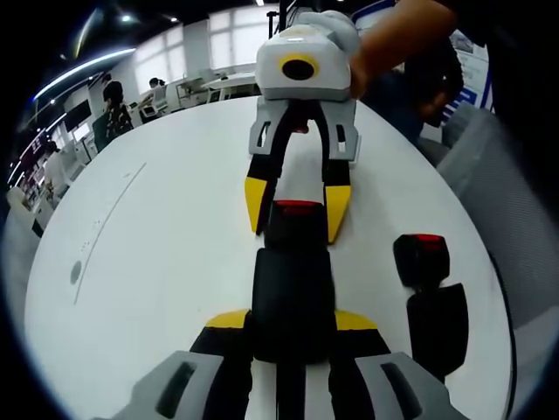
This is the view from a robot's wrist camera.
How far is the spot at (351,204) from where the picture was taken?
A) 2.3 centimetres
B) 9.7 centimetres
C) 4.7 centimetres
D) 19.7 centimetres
D)
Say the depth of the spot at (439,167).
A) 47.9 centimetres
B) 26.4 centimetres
B)
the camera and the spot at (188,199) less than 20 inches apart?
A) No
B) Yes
B)
